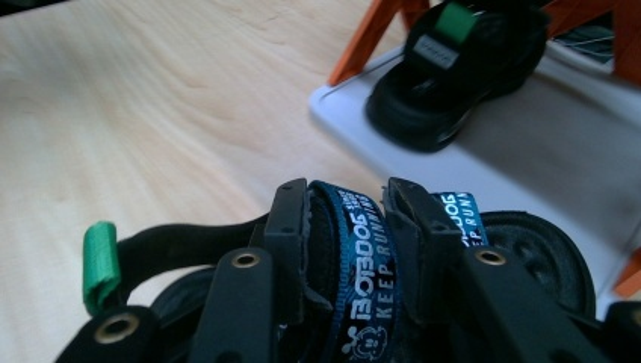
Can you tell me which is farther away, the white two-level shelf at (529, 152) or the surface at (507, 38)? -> The white two-level shelf at (529, 152)
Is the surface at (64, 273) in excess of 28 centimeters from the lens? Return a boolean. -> False
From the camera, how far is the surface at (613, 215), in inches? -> 8.5 inches
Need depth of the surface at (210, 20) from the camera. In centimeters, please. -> 35.7 centimeters
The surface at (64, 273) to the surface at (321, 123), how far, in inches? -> 7.6 inches
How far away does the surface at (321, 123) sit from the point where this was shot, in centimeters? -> 26.4 centimeters
